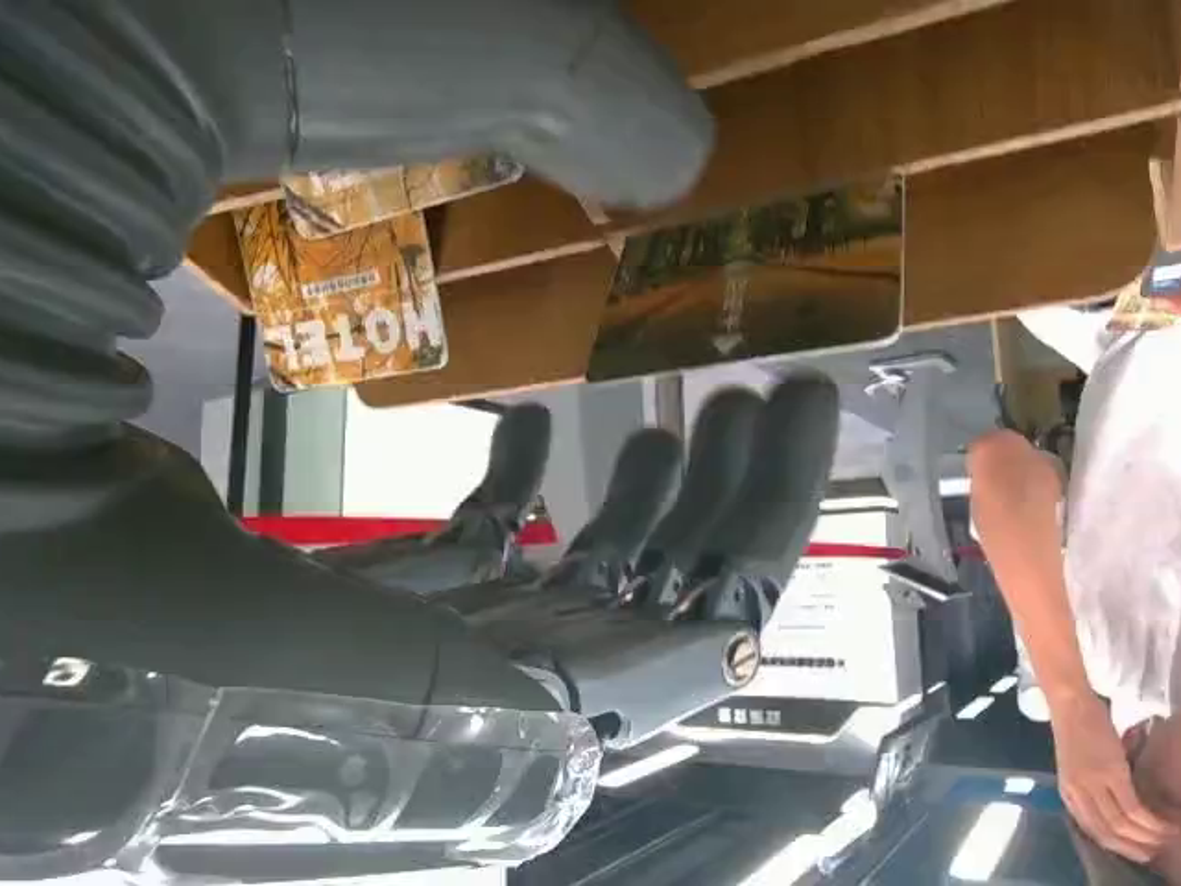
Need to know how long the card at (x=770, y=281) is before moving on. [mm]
55
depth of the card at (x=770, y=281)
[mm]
141
